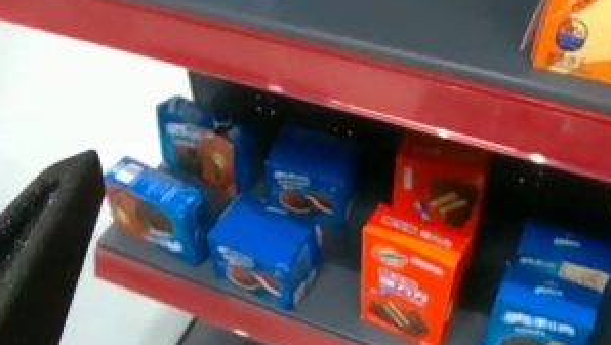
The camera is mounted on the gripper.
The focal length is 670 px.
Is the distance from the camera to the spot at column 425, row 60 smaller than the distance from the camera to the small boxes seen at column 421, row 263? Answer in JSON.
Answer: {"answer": true}
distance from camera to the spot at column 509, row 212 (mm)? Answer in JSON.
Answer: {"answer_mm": 917}
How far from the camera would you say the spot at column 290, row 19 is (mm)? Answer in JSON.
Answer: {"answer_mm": 532}
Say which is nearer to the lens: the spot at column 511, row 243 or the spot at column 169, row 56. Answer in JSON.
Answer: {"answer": "spot at column 169, row 56"}
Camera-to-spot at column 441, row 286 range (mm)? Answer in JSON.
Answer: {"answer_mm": 703}
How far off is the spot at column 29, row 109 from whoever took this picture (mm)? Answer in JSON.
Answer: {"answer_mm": 1946}
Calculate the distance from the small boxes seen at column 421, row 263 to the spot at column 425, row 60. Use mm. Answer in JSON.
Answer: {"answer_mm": 269}
